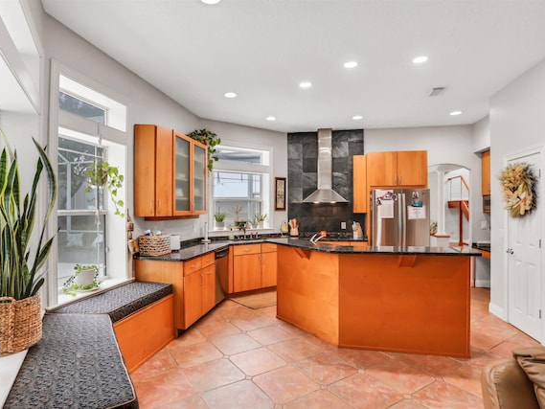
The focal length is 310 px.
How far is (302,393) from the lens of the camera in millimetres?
2310

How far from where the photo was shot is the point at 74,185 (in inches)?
109

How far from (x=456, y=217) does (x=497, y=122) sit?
3.00 m

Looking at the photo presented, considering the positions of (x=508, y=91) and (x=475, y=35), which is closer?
(x=475, y=35)

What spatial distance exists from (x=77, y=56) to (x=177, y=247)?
2.19 m

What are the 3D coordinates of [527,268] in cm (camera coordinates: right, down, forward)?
(277, 70, 353)

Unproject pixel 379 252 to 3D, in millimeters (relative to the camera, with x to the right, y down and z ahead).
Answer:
(981, 440, 2928)

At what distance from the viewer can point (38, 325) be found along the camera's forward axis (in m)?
1.77

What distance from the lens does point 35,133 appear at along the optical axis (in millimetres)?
2158

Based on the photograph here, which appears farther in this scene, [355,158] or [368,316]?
[355,158]

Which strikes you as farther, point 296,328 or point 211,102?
point 211,102

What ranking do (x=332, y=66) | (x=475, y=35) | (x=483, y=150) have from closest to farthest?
(x=475, y=35), (x=332, y=66), (x=483, y=150)

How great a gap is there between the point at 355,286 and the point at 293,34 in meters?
2.35

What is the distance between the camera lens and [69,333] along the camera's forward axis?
1914mm

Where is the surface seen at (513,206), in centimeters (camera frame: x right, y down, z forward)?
(267, 2, 359)

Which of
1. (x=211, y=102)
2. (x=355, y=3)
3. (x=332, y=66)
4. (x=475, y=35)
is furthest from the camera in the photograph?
(x=211, y=102)

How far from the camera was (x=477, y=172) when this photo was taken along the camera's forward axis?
18.1 feet

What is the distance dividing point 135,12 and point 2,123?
1214 millimetres

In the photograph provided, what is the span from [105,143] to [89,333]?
1.92 m

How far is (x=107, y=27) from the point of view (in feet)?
8.21

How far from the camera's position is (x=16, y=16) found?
180 cm

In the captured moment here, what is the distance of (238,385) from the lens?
2395mm

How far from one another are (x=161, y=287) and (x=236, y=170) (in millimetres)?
2825
